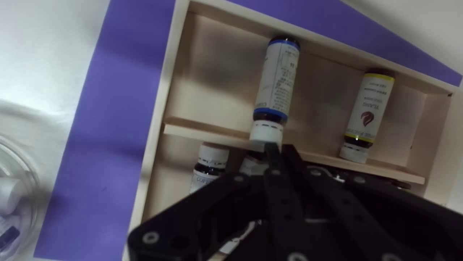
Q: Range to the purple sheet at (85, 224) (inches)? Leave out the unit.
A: 7.5
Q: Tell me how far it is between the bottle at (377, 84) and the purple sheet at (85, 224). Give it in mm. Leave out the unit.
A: 248
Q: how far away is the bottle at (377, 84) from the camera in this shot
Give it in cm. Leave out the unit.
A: 21.6
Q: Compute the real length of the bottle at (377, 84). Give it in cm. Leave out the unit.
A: 8.0
